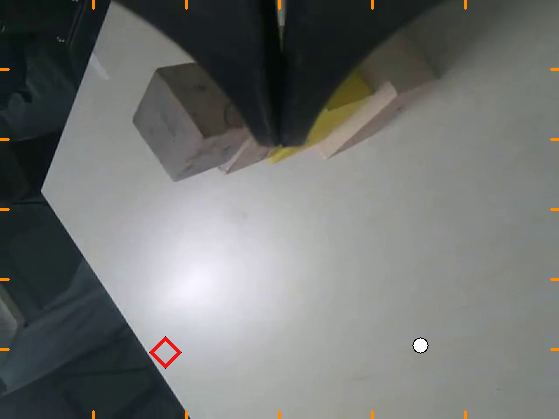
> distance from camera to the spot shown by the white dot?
Approximately 44.5 cm.
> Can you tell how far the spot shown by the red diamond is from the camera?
Estimated at 79.7 cm.
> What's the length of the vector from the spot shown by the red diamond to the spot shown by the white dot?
Roughly 51.2 cm in a straight line.
